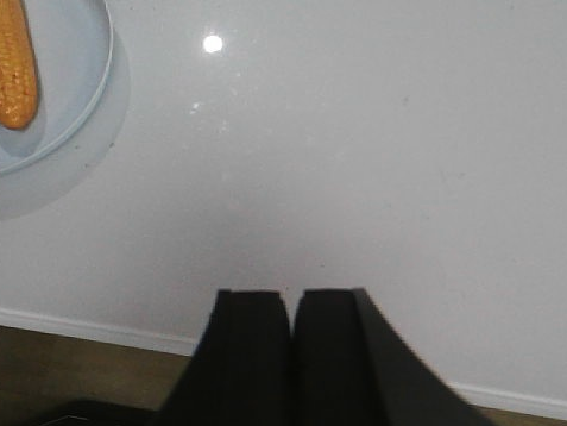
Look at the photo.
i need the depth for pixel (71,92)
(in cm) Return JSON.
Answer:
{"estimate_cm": 40.4}
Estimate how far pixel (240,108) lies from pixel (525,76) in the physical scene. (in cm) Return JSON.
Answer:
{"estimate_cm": 19.5}
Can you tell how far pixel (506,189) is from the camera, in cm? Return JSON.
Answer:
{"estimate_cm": 37.6}
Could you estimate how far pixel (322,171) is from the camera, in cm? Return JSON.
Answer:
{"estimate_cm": 38.3}
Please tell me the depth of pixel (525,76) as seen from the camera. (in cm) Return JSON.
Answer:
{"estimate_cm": 39.6}
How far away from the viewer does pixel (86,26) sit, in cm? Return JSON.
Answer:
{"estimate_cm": 41.8}
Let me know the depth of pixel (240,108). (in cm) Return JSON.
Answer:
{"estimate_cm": 39.7}
